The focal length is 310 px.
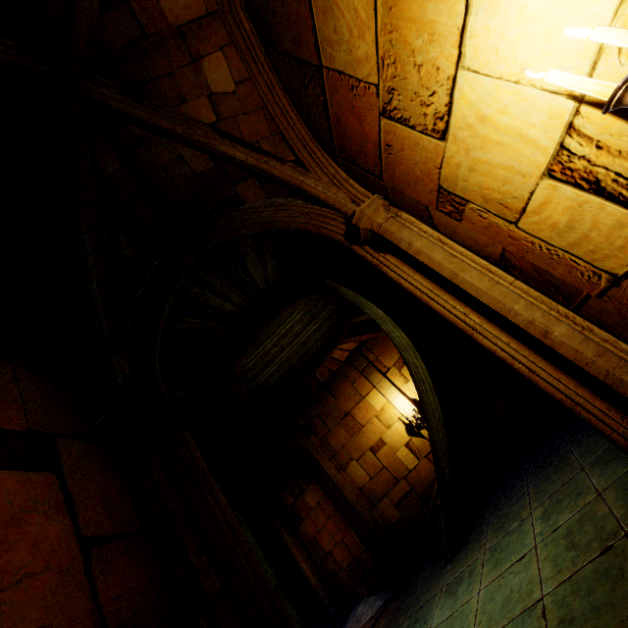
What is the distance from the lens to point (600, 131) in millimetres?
1467

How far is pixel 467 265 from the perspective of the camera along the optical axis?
264 centimetres

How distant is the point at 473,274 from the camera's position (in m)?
2.59

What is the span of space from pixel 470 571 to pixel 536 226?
6.19 m

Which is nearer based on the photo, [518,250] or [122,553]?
[122,553]

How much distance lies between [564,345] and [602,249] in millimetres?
714

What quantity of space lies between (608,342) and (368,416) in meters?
9.20

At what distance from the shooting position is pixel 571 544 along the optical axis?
3738 mm

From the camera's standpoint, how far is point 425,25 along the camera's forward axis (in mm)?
1748

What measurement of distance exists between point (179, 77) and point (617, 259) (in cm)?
391

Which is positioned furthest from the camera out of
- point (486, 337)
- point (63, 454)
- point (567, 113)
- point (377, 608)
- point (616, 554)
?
point (377, 608)

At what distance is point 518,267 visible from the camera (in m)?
2.42

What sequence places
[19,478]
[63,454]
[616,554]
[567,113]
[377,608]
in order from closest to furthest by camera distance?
[567,113] → [19,478] → [63,454] → [616,554] → [377,608]

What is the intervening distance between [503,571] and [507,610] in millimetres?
912

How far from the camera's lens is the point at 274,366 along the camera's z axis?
7840 millimetres

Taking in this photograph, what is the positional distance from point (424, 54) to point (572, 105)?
880mm

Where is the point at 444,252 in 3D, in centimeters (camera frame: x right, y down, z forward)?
(114, -54, 274)

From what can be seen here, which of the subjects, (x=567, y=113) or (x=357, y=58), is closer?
(x=567, y=113)

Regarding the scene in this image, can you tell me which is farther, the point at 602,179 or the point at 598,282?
the point at 598,282

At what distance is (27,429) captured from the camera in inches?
80.4

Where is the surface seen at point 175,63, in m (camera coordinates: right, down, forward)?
(-1.35, -2.43, 3.04)

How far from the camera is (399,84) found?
2.13m

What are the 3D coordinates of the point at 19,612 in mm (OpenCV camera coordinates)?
(-1254, 1270, 1335)
